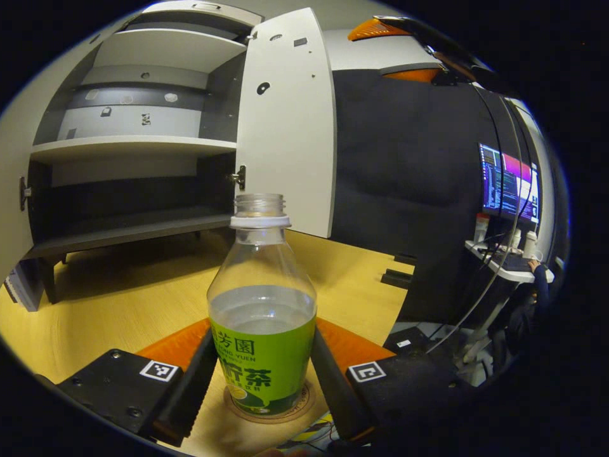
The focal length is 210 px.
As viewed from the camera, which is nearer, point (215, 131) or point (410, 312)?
point (215, 131)

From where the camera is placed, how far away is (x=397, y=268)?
1.742 feet

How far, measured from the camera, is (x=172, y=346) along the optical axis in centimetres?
7.5

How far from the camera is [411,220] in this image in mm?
1102

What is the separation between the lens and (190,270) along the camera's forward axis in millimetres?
428

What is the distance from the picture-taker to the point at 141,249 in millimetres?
484

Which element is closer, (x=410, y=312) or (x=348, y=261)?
(x=348, y=261)

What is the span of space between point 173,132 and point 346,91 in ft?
3.33

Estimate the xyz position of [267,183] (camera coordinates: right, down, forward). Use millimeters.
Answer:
(-68, -98, 372)

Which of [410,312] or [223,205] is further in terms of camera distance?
[410,312]

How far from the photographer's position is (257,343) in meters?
0.09

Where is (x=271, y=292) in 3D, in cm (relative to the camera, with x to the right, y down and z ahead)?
(-1.6, 3.7, 9.7)

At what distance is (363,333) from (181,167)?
650 millimetres

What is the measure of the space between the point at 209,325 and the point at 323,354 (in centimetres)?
7.7

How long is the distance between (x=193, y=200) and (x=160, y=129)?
11.55 inches

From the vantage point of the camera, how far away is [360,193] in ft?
3.55

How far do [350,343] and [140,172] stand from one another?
61.8cm

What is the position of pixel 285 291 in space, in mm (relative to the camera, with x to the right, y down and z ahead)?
(-9, 37, 101)

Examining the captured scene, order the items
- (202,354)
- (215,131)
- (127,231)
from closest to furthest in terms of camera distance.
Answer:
(202,354), (127,231), (215,131)

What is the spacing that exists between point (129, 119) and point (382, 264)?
892 millimetres

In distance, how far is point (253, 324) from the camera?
0.09 metres

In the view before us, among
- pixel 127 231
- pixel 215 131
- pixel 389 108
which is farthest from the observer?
pixel 389 108

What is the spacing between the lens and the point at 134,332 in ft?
0.62
